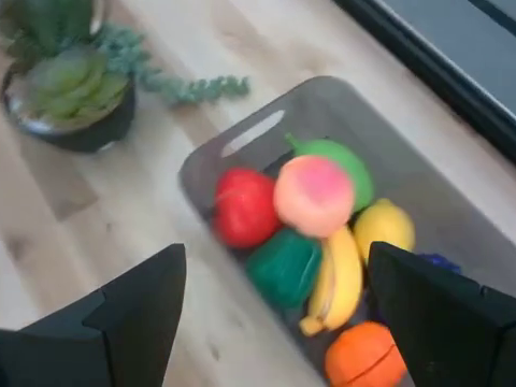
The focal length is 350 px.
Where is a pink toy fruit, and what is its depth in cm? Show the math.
Location: (314, 187)
Opposite edges: (277, 183), (352, 208)
Size in the image = √((352 − 277)² + (208 − 183)²) = 79 px
Actual size ≈ 5.1 cm
Depth = focal length × actual size ÷ size in the image = 350 × 5.1 ÷ 79 = 22.6 cm
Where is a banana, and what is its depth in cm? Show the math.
Location: (333, 302)
Opposite edges: (325, 328), (350, 233)
Size in the image = √((350 − 325)² + (328 − 233)²) = 98 px
Actual size ≈ 6.9 cm
Depth = focal length × actual size ÷ size in the image = 350 × 6.9 ÷ 98 = 24.6 cm
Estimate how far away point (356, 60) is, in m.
0.357
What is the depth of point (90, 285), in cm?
27.2
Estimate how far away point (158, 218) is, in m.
0.293
